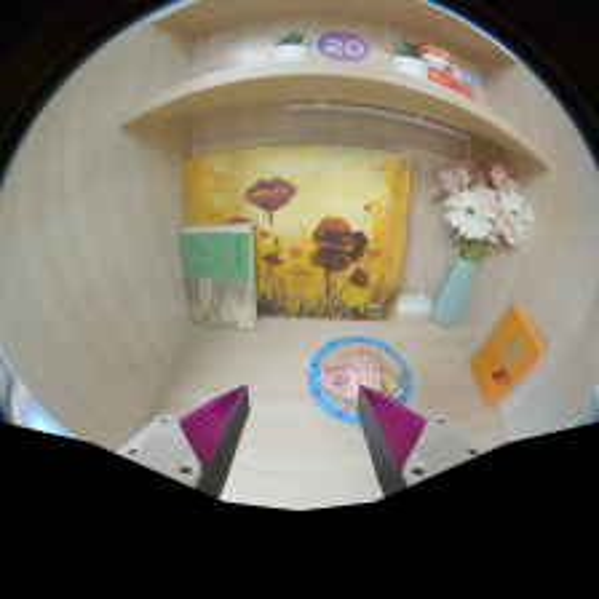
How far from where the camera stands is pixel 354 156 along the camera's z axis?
39.3 cm

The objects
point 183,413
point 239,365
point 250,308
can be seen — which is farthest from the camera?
point 250,308

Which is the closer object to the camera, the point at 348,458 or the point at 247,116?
the point at 348,458

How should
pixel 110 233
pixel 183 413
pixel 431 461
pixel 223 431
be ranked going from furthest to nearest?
pixel 183 413 → pixel 110 233 → pixel 223 431 → pixel 431 461

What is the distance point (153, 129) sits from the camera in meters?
0.28

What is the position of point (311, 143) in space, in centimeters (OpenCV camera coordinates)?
(2.5, -33.4, 42.1)

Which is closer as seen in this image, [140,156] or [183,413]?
[140,156]

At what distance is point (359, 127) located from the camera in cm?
38.9

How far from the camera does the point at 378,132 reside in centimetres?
39.0

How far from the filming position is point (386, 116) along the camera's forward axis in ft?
1.10

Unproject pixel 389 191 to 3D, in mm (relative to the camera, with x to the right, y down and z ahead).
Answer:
(181, -219, 417)

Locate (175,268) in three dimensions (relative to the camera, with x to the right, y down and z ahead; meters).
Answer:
(-0.279, -0.067, 0.467)

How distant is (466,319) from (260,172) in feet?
2.09

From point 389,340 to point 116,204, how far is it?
0.62 m

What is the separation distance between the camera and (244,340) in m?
0.53

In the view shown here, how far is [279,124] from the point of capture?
39.9 centimetres

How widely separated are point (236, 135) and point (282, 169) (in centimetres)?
15.0

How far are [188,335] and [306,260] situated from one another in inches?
13.51

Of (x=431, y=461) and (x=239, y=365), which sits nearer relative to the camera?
(x=431, y=461)

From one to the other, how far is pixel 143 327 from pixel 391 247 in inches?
20.86

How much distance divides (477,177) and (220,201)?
0.57 m

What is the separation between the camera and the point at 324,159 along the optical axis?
0.40 metres

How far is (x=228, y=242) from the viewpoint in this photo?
1.513 feet
